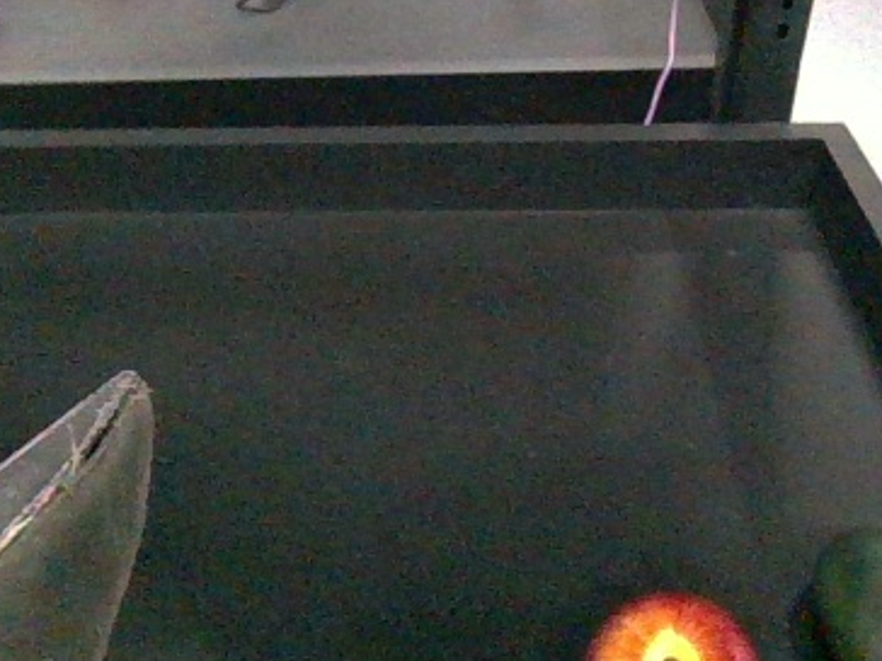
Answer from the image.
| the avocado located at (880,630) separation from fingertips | 439 mm |
